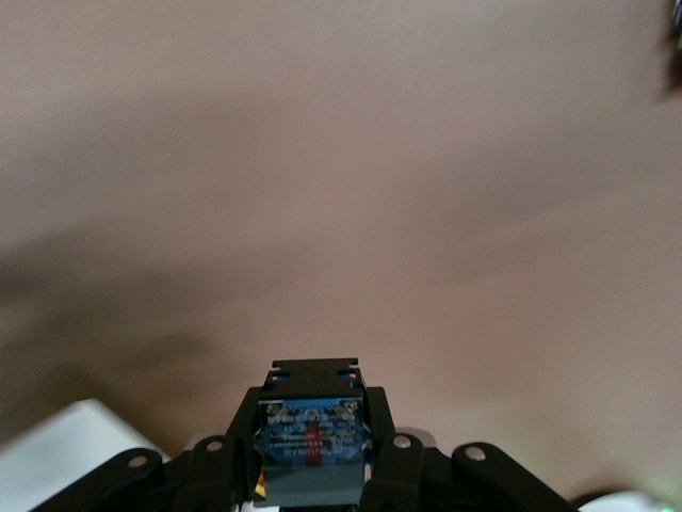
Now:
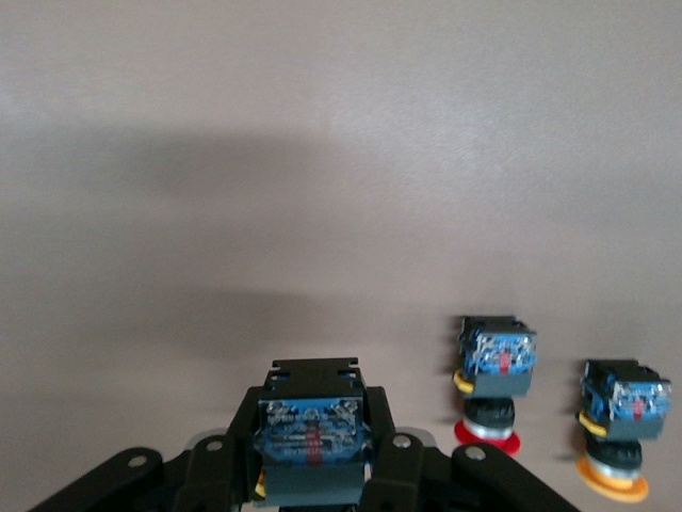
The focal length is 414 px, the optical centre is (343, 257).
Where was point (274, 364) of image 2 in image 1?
on the gripper
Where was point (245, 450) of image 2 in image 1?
on the gripper
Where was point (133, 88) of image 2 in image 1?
out of view
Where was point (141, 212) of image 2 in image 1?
out of view
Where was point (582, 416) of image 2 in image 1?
out of view
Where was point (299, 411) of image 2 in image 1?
moved
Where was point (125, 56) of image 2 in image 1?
out of view
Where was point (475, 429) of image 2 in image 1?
out of view
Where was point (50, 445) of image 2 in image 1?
[370, 209]
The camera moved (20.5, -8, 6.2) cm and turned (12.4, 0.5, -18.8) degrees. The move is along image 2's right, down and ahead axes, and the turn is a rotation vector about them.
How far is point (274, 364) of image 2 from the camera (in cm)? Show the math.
Match in image 1: it moves with the camera, so can't triangulate
Estimated depth: about 16.1 cm
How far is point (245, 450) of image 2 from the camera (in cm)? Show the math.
Match in image 1: it moves with the camera, so can't triangulate
Estimated depth: about 12.3 cm
